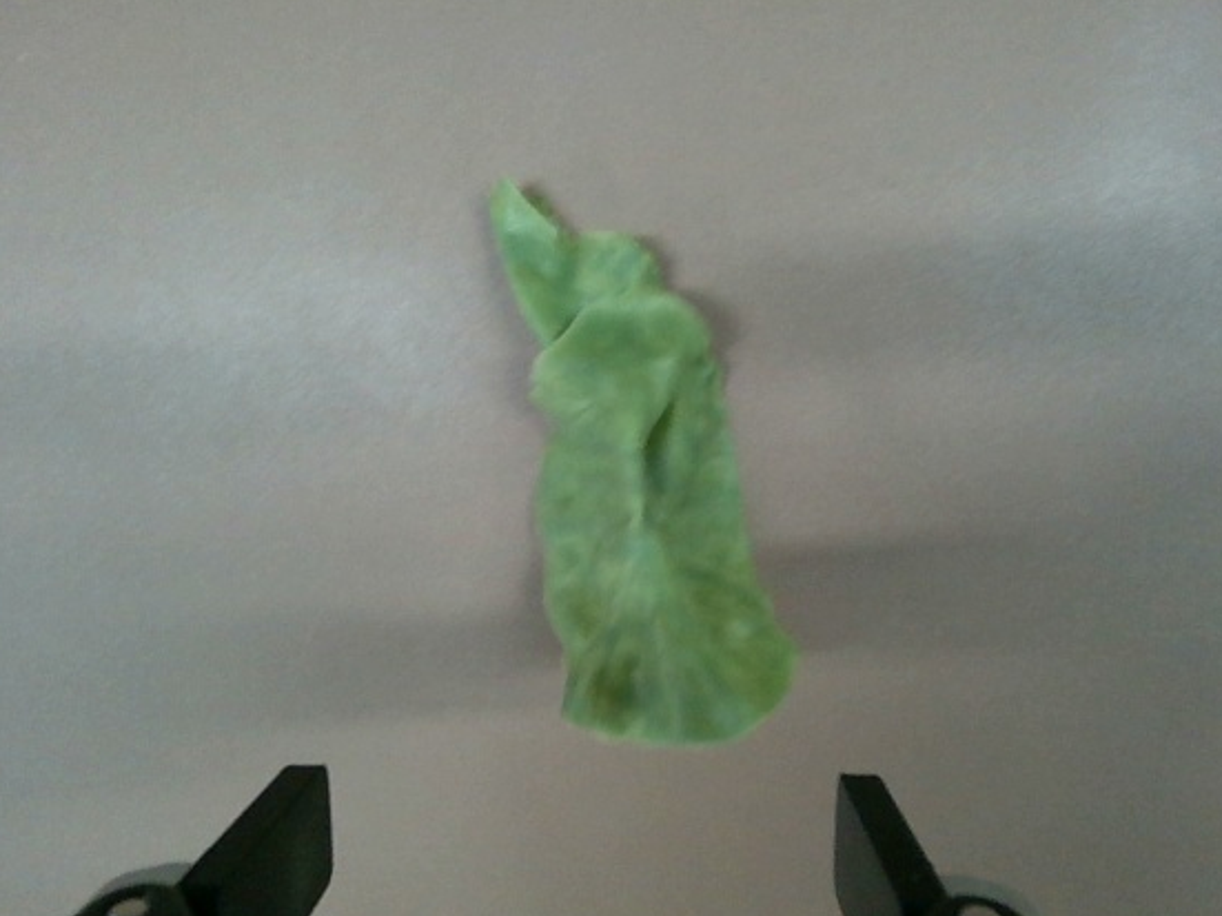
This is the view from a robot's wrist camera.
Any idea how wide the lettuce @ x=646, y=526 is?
I'd say 5.6 cm.

